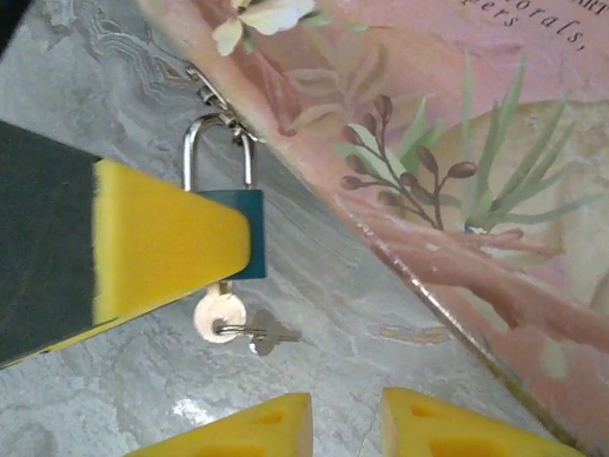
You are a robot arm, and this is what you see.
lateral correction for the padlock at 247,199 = left
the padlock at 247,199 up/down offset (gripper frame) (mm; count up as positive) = 29
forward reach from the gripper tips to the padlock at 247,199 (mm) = 43
